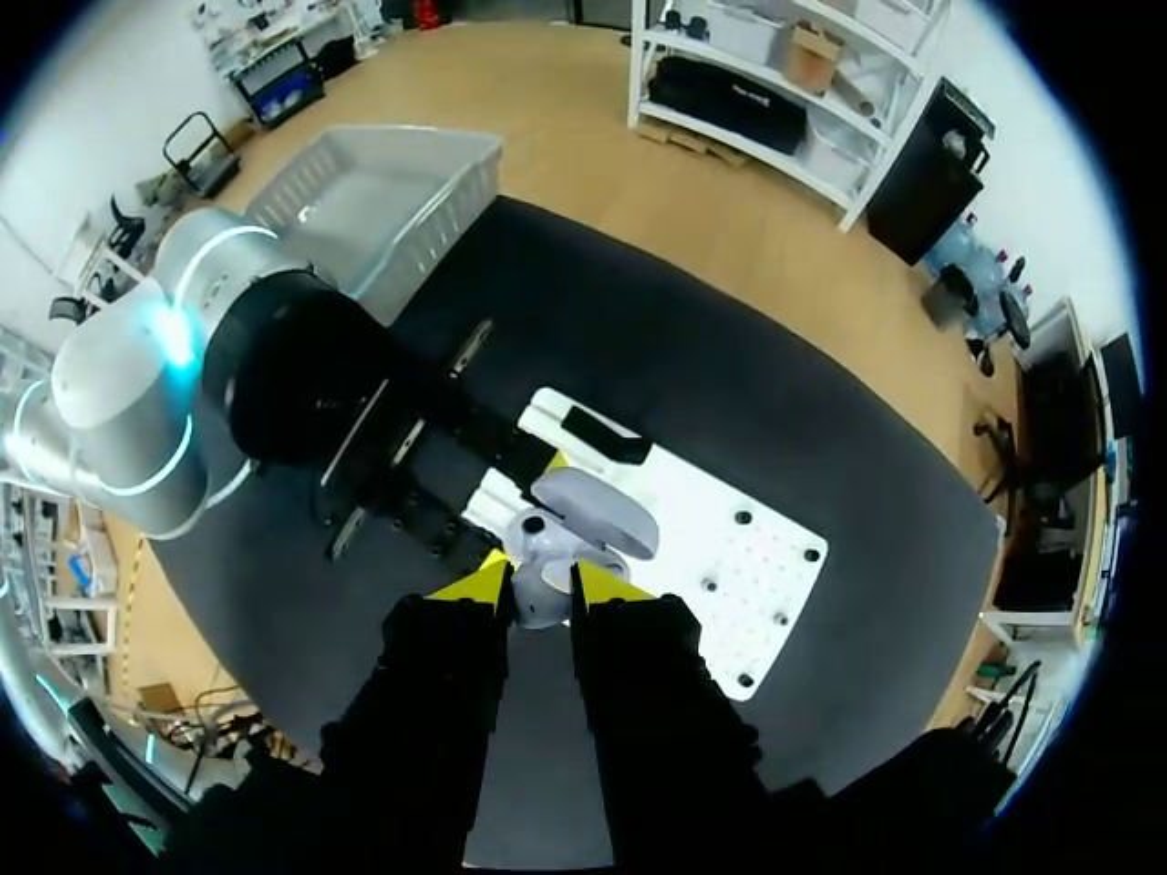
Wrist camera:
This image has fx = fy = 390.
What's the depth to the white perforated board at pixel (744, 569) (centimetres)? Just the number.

27.3

